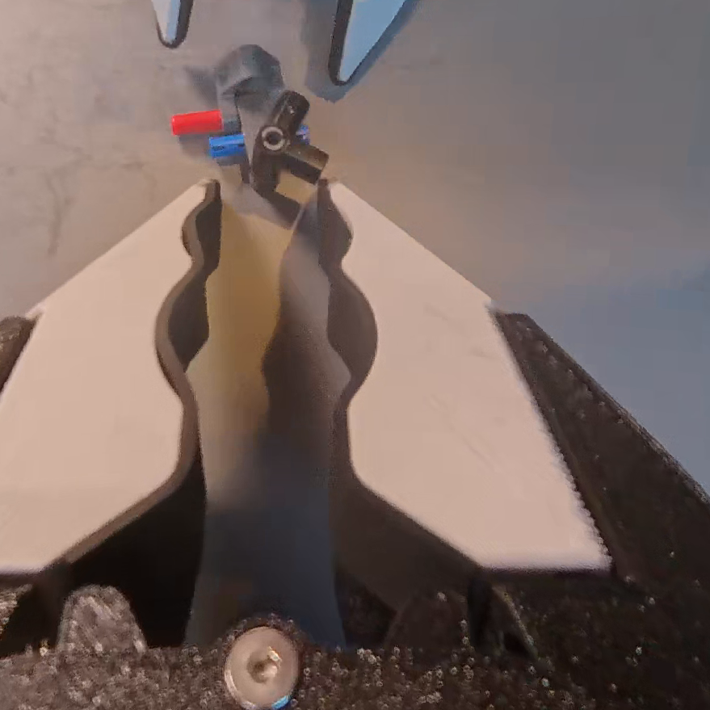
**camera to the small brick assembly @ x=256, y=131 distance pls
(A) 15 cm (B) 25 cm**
(A) 15 cm

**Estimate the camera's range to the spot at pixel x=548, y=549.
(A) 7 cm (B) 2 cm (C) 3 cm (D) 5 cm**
(A) 7 cm

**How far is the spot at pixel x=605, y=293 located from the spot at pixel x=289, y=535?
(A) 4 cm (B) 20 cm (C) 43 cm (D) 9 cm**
(D) 9 cm

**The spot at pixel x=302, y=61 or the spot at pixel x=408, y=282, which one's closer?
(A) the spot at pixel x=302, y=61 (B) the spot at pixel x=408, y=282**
(B) the spot at pixel x=408, y=282

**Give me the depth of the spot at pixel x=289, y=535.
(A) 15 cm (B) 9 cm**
(A) 15 cm

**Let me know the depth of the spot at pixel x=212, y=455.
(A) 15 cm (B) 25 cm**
(A) 15 cm

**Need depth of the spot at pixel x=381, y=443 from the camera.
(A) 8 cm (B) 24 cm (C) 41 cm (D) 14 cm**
(A) 8 cm

